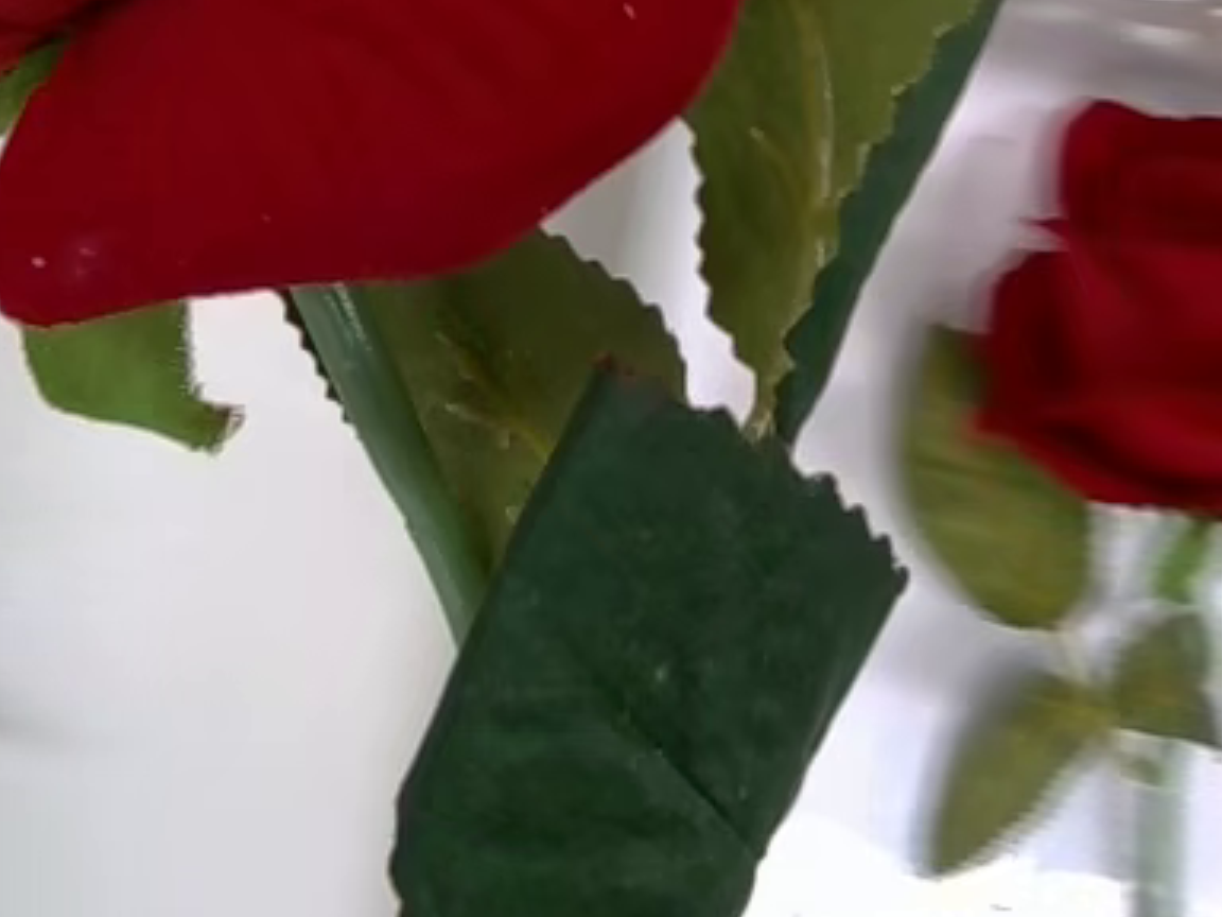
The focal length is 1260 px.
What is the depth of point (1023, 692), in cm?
28.7
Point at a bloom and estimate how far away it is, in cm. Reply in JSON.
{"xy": [1179, 310], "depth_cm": 22.7}
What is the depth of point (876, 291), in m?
0.270
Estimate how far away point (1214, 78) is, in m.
0.257
